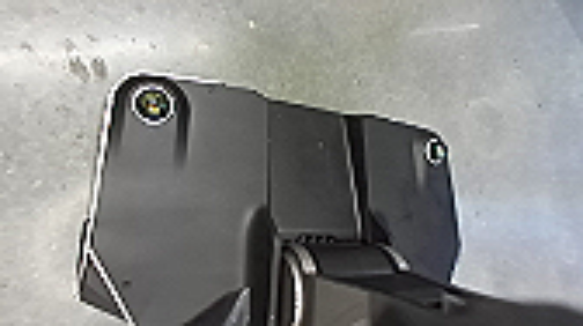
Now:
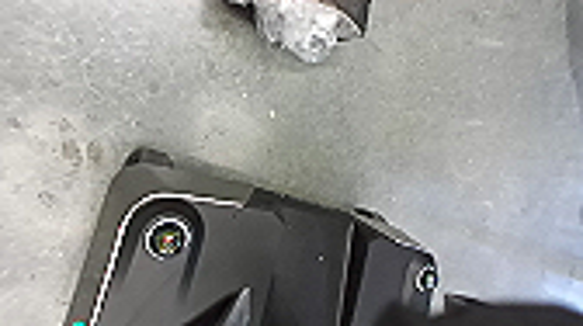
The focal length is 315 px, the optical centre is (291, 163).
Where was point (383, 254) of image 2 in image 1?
[380, 130]
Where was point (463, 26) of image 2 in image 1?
out of view
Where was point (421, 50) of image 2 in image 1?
out of view
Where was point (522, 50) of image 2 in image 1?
out of view
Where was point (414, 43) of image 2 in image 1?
out of view
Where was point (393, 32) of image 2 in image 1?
out of view
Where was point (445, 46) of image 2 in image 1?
out of view
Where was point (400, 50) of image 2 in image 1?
out of view
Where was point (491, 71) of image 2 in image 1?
out of view
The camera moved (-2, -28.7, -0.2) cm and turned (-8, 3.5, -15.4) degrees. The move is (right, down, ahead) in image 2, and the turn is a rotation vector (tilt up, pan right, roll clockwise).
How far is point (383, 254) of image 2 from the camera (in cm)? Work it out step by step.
Same point in image 1: (380, 130)
Lens distortion: small
Without the rotation = (380, 130) rotated by (8, -3.5, 15.4) degrees = (373, 109)
Disparity in y = 109 - 254 = -145 px
Pixels from centre = 109 - 163 = -54 px
Depth = (focal length * move down - pixels from centre * move ahead) / disparity = (315 * (-28.7) - (-54) * (-0.2)) / (-145) = (-9040.5 - 10.8) / (-145) = -9051.3 / (-145) = 62.4 cm
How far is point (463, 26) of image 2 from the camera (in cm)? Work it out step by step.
Same point in image 1: out of view, so can't triangulate
Depth ≈ 104.9 cm
